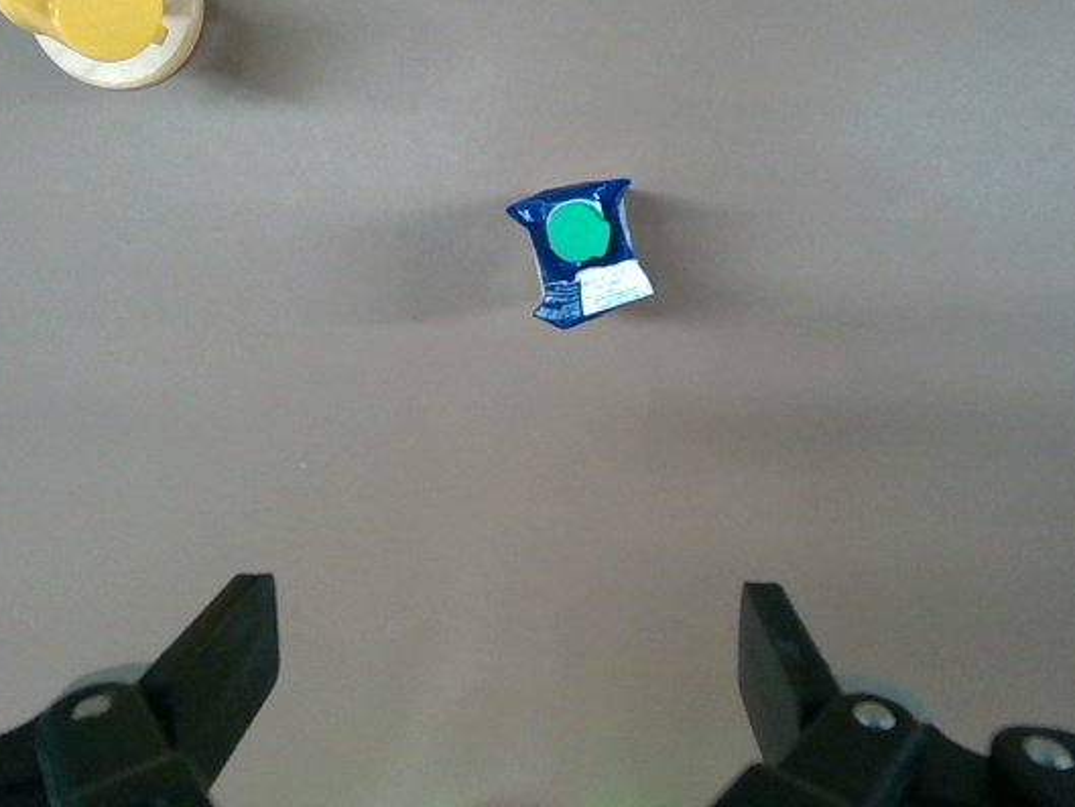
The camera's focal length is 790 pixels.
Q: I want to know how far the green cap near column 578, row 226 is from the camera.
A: 41.0 centimetres
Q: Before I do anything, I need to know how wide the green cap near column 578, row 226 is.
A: 3.3 centimetres
